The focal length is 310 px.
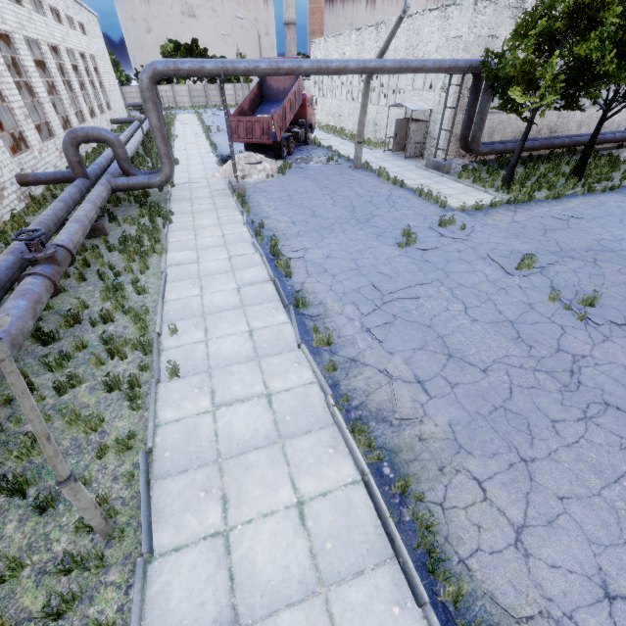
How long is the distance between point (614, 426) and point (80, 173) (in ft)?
64.1

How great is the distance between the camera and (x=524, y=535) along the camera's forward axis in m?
4.08

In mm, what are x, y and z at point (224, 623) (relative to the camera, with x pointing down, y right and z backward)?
(3394, -963, -3425)

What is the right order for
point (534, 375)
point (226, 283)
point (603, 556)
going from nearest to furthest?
point (603, 556) → point (534, 375) → point (226, 283)

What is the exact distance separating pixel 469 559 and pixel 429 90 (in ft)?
80.9

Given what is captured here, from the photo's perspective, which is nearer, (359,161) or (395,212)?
(395,212)

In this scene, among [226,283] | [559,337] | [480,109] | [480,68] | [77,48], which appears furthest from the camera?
[77,48]

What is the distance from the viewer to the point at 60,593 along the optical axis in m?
3.59

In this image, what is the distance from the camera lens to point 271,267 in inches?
389

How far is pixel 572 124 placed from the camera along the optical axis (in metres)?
22.5

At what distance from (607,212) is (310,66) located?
1427 cm

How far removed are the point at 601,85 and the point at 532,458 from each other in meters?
16.5

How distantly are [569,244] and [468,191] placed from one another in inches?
251

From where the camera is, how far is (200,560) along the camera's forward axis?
153 inches

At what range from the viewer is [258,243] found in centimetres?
1134

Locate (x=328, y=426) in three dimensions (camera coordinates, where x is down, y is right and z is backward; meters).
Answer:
(1.95, 0.27, -5.39)

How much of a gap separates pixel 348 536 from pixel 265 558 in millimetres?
1077

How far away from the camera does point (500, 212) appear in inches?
534

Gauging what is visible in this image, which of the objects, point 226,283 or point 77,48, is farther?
point 77,48

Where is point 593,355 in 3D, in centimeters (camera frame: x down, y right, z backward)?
(89, 596, -666)

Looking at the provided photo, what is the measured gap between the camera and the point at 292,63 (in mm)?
13444

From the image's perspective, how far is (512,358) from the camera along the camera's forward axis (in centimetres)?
662

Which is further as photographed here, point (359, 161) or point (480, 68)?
point (359, 161)
